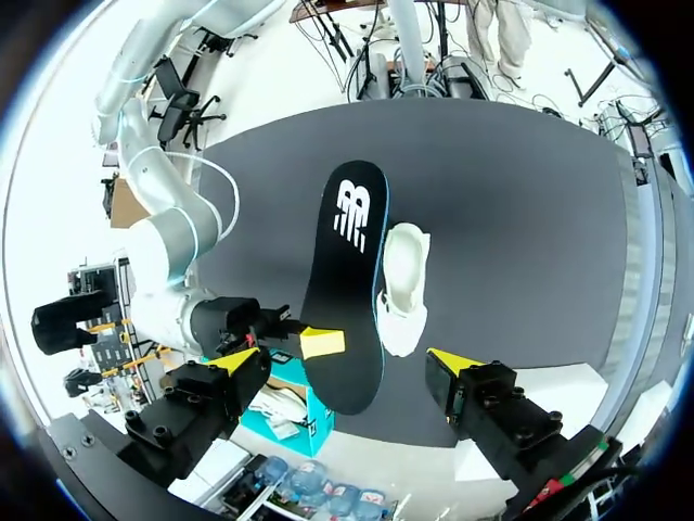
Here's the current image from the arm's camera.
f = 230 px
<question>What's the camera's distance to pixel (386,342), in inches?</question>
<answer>Around 19.1 in.</answer>
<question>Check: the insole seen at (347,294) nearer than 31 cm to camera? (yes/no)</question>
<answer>yes</answer>
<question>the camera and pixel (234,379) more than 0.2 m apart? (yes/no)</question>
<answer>no</answer>
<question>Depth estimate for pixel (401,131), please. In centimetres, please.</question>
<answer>It's roughly 47.1 cm from the lens.</answer>
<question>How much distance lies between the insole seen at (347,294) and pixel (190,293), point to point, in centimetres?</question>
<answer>~21.9 cm</answer>
